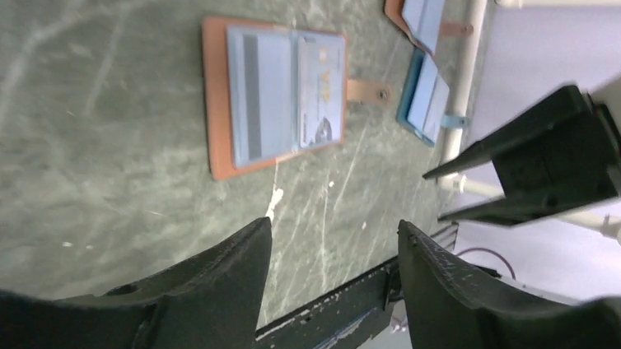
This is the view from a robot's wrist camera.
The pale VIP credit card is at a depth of 12 inches.
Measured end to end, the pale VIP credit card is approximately 4 inches.
